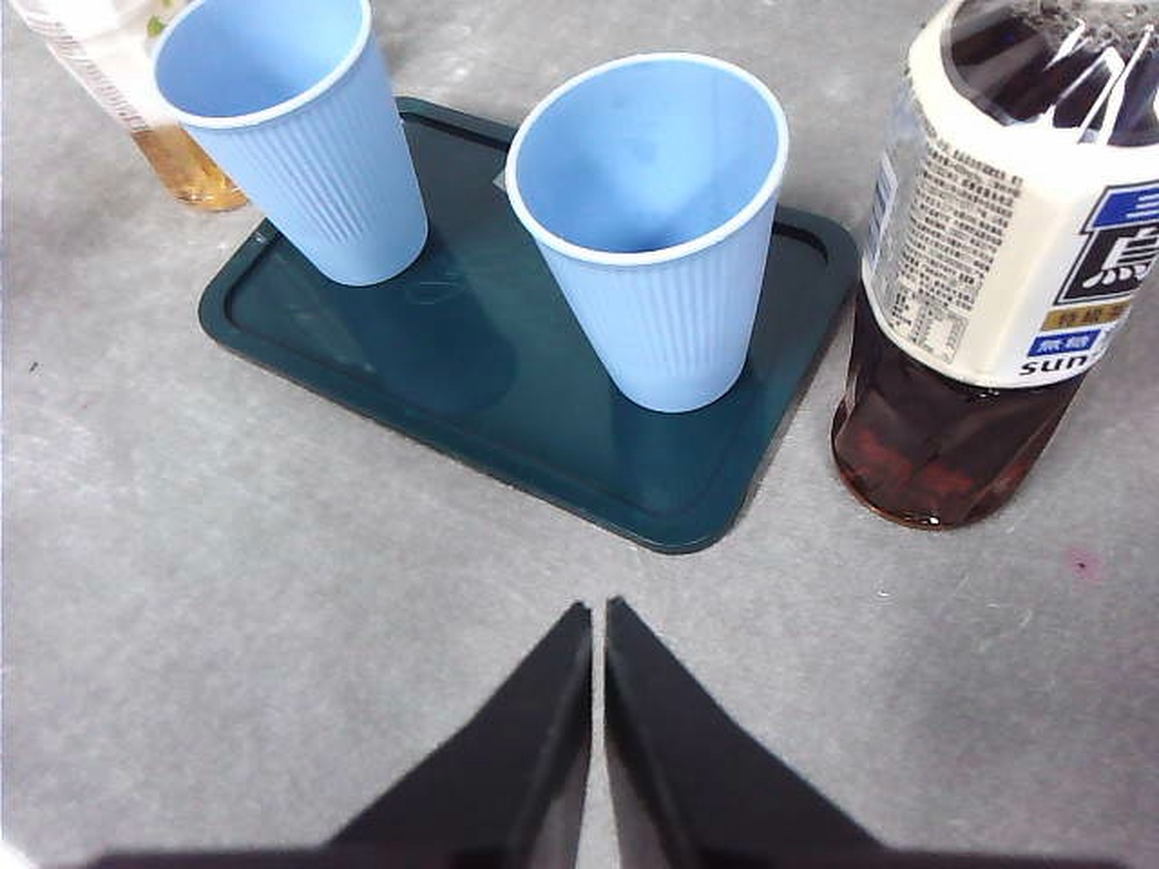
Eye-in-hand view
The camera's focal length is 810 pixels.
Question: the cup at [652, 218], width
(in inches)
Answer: Best guess: 3.1in.

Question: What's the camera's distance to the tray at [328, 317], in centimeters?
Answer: Maybe 36.4cm.

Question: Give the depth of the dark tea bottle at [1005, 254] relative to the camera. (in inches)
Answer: Roughly 6.4in from the viewpoint.

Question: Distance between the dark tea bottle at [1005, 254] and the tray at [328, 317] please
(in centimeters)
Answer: The distance is about 28.4cm.

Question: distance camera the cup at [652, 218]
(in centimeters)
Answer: I'd estimate 30.2cm.

